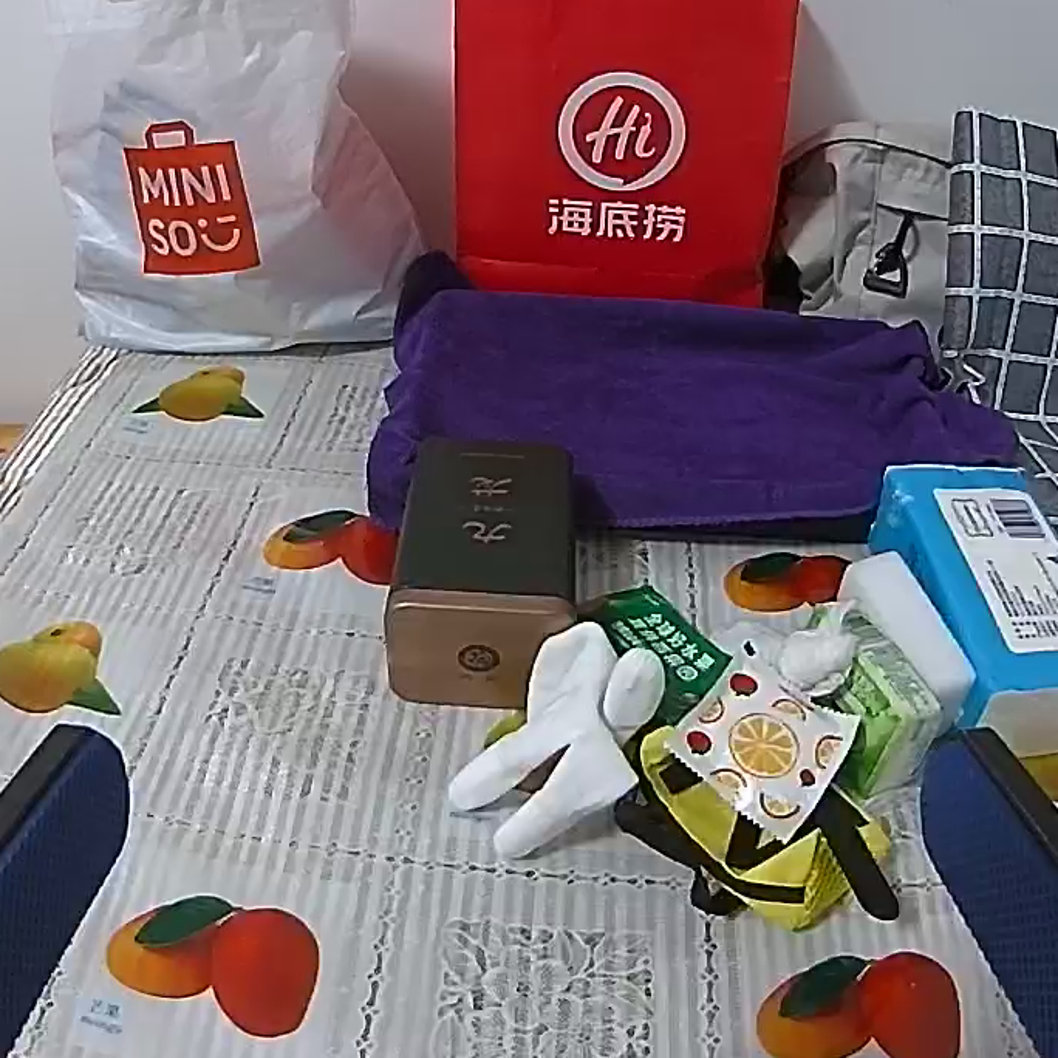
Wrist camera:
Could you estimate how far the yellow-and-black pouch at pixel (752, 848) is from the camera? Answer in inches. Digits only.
13
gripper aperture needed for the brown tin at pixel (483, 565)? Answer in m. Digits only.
0.08
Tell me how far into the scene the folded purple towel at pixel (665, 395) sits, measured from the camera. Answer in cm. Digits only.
63
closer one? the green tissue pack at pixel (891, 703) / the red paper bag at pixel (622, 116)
green tissue pack
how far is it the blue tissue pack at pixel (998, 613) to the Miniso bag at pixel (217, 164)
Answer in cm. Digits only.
50
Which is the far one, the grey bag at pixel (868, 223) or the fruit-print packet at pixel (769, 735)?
grey bag
